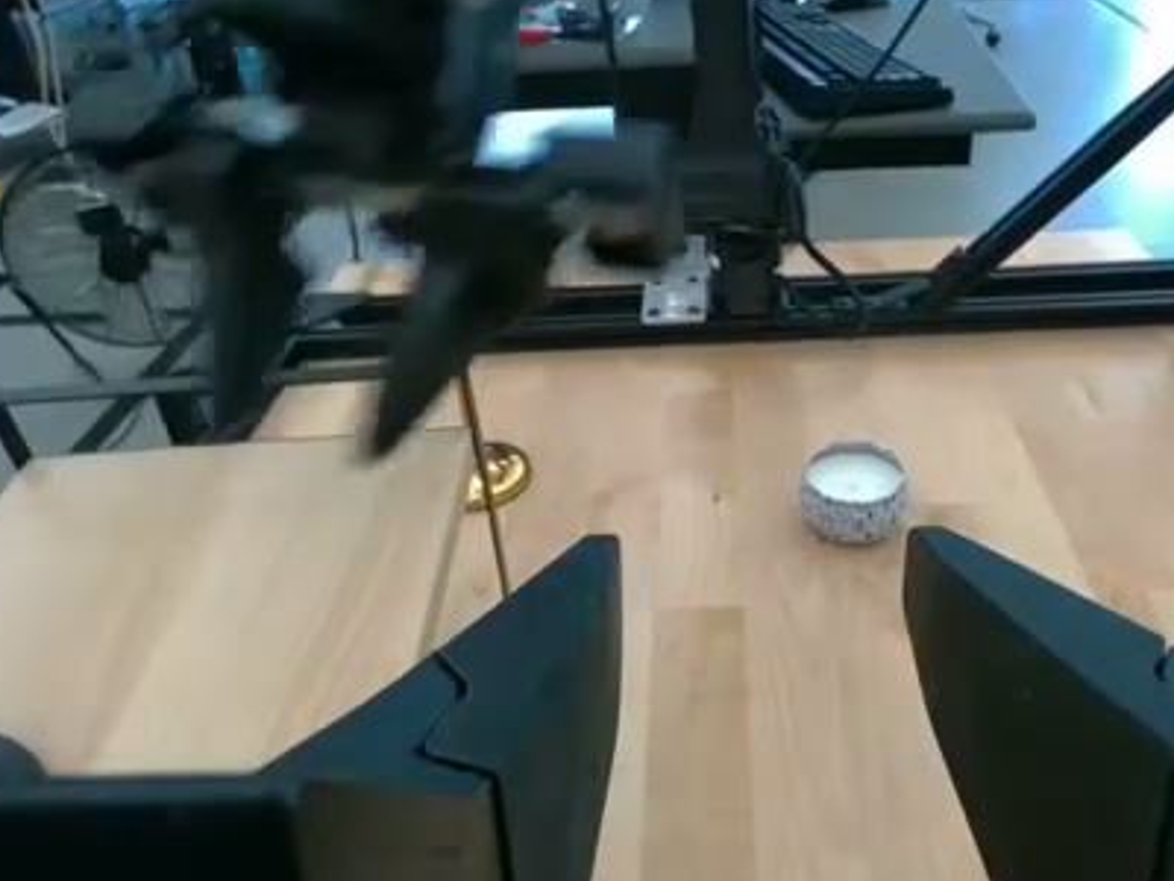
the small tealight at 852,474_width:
0.057 metres
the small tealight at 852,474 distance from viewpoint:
0.552 metres
